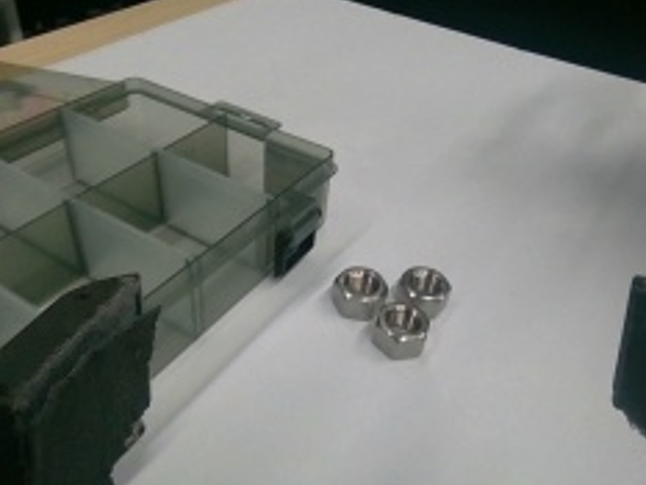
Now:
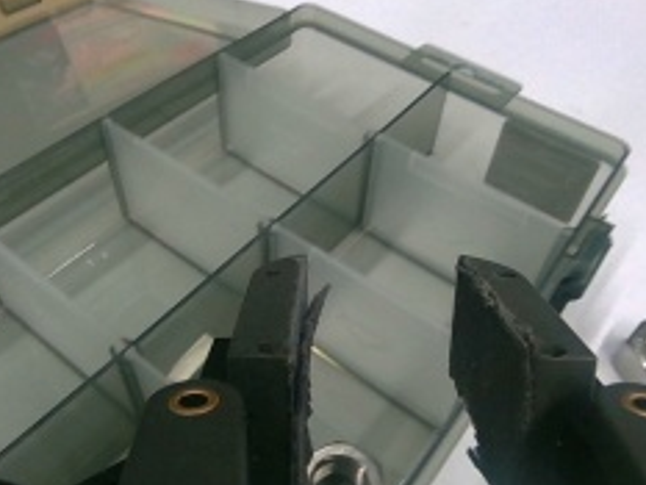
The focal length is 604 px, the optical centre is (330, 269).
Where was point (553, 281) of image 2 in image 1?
[267, 231]
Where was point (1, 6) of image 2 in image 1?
out of view
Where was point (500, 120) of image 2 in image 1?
[261, 145]
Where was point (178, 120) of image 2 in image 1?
[34, 154]
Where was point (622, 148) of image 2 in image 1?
[328, 152]
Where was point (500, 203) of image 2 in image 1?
[240, 189]
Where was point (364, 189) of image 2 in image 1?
[162, 192]
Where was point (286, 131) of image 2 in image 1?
[110, 158]
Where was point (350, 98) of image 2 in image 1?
[171, 141]
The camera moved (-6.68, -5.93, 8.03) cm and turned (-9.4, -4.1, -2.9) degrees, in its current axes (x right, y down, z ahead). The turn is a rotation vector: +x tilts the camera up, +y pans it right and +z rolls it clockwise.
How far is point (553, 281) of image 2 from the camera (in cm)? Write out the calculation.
Same point in image 1: (267, 231)
Lens distortion: small
With the camera's turn undone = (267, 231) rotated by (9.4, 4.1, 2.9) degrees = (314, 128)
Parallax in x = 314 - 553 = -239 px
Pixels from centre = 314 - 330 = -16 px
Depth = (focal length * move right - pixels from centre * move ahead) / parallax = (604 * (-6.68) - (-16) * 8.03) / (-239) = (-4034.72 - (-128.48)) / (-239) = -3906.24 / (-239) = 16.3 cm
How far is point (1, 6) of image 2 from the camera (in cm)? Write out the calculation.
Same point in image 1: out of view, so can't triangulate
Depth by eye: about 27.9 cm
